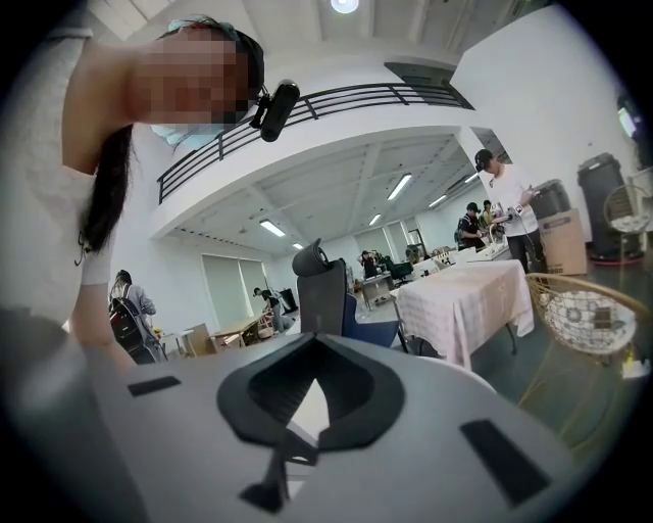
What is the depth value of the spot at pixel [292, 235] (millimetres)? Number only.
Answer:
4170
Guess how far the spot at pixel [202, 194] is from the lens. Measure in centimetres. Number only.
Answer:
164.4
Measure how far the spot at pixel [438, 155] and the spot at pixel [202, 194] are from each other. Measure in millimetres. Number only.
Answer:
4437
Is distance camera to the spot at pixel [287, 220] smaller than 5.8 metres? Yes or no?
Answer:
Yes
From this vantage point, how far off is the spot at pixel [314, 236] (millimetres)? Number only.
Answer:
4108
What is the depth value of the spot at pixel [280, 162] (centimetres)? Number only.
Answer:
160.4
